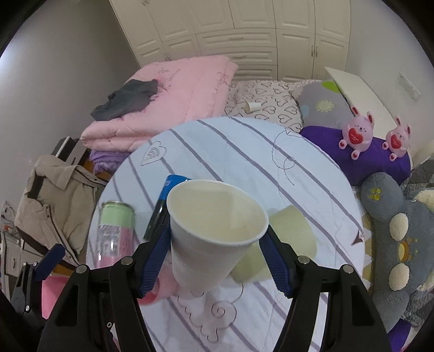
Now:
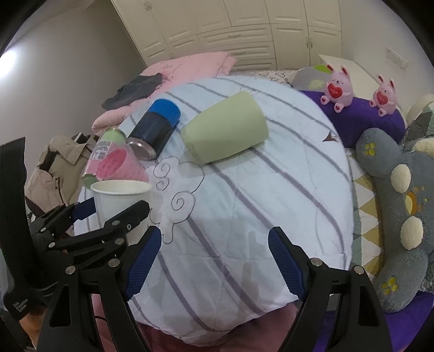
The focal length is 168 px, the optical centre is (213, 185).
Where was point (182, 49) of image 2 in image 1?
[179, 49]
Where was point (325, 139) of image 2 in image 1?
[353, 242]
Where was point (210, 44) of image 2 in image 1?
[209, 46]
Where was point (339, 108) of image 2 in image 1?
[356, 156]
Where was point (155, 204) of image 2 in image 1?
[194, 309]
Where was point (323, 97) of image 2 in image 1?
[342, 142]
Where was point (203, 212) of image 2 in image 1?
[245, 321]
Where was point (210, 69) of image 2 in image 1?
[211, 79]
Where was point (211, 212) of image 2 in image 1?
[252, 321]
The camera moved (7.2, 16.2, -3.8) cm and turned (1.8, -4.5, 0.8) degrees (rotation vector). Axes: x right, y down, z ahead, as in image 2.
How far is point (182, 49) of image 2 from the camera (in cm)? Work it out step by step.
Match in image 1: (179, 49)
Lens distortion: too large to triangulate
Depth ≈ 141.8 cm
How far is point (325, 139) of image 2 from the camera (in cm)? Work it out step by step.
Match in image 1: (353, 242)
Lens distortion: too large to triangulate
Depth ≈ 20.4 cm
